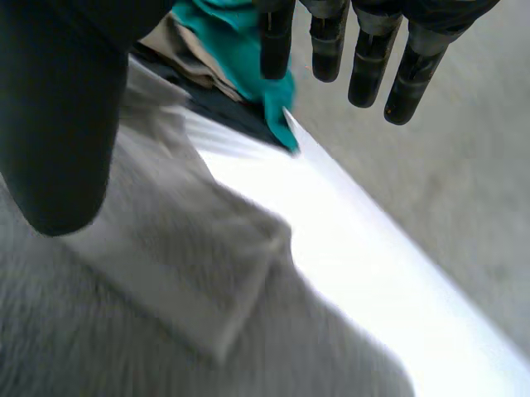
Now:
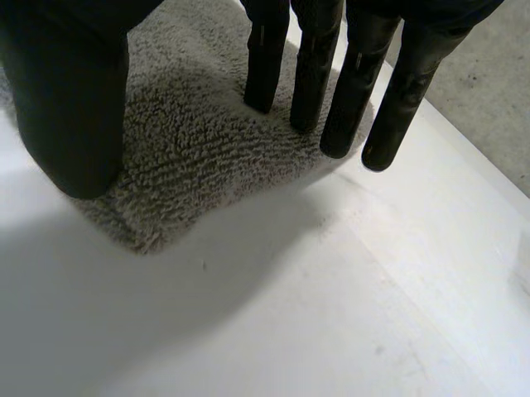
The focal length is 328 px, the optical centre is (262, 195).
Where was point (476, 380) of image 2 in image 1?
out of view
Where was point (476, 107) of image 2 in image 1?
[509, 302]
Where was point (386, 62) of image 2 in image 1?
[408, 239]
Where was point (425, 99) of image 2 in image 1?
[450, 284]
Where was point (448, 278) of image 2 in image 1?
out of view
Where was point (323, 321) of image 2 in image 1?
out of view
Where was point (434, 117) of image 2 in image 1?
[464, 313]
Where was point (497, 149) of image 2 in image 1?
out of view
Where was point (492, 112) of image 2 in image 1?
[529, 312]
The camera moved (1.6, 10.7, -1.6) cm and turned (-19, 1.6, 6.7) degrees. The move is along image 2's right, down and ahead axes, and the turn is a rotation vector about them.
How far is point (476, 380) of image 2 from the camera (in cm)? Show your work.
Same point in image 1: out of view, so can't triangulate
Depth ≈ 17.3 cm
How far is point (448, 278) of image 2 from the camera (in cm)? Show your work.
Same point in image 1: out of view, so can't triangulate
Depth ≈ 22.5 cm
